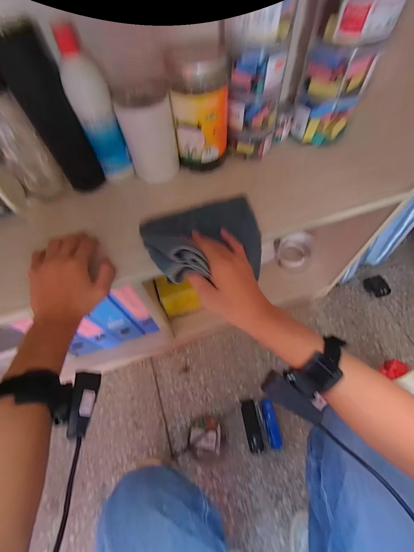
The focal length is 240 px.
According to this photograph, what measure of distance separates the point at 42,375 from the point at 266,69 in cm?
50.9

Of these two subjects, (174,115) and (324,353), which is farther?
(174,115)

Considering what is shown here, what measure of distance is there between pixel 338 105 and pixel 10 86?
20.83 inches

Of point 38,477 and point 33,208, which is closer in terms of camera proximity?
point 38,477

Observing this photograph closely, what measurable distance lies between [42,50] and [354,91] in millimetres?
489

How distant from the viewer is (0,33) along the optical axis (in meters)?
0.283

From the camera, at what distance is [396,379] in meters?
0.616

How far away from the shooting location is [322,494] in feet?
1.274

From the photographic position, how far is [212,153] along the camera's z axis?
0.442 meters

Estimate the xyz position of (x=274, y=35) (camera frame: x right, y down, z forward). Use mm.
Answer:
(92, -327, 327)

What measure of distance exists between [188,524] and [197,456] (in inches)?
11.39

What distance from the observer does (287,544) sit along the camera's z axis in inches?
22.38

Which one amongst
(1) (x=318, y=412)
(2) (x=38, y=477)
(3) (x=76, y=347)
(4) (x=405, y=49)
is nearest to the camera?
(2) (x=38, y=477)

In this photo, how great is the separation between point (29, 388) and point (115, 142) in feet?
1.266

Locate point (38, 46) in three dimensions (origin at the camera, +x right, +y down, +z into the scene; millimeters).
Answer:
(-218, -297, 312)

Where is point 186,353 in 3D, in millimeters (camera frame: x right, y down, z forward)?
(-66, 247, 767)

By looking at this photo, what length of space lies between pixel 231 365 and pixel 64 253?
58.9 cm

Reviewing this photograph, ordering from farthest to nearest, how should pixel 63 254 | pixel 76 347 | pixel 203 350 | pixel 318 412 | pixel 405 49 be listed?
pixel 203 350, pixel 76 347, pixel 405 49, pixel 63 254, pixel 318 412

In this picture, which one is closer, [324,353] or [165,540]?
[324,353]

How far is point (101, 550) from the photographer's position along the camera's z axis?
0.353 meters

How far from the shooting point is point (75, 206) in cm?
55.3

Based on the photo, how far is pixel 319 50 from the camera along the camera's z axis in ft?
1.331

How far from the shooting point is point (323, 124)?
469 millimetres
